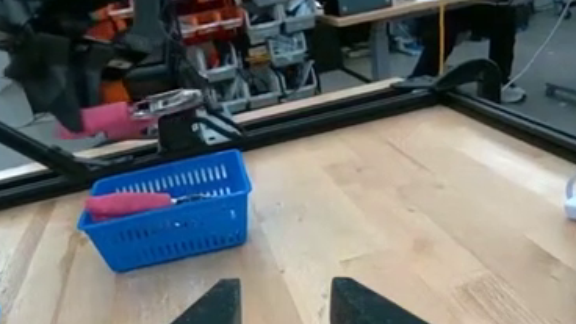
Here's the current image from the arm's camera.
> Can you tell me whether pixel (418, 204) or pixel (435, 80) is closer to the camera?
pixel (418, 204)
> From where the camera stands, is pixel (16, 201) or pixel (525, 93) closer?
pixel (16, 201)
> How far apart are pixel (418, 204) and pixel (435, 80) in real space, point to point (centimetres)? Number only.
31.7
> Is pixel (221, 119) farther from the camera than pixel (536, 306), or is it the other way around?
pixel (221, 119)
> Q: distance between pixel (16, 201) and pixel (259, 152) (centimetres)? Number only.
32.6
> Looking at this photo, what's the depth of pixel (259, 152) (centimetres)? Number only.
68.2
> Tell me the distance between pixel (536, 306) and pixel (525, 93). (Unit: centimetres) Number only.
320.5
